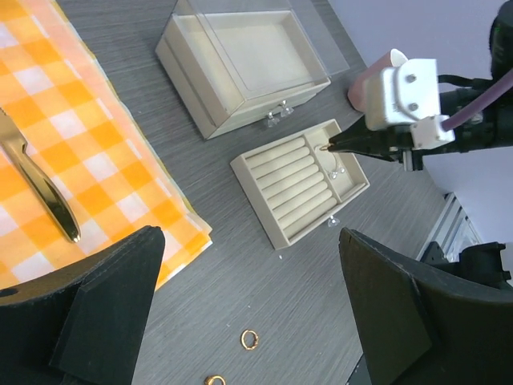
Would cropping away the left half of this picture keep the gold knife located at [13, 140] in view?
no
From the camera's view, if the gripper moved a little leftward, would the space between it and the gold knife located at [13, 140] get smaller or larger?
smaller
